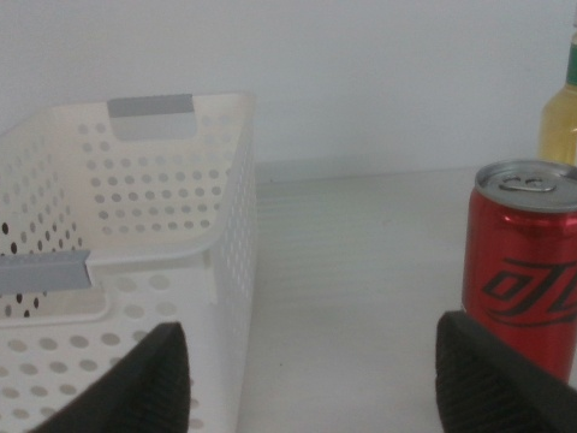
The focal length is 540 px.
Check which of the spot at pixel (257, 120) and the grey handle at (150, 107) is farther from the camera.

The spot at pixel (257, 120).

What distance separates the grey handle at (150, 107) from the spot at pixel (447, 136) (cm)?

About 33.4 cm.

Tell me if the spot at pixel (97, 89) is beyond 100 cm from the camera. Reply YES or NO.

NO.

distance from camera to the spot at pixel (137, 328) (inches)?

About 9.3 in.

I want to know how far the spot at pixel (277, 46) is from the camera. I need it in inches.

About 22.2 in.

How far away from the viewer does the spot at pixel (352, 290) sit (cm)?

About 43.8 cm.

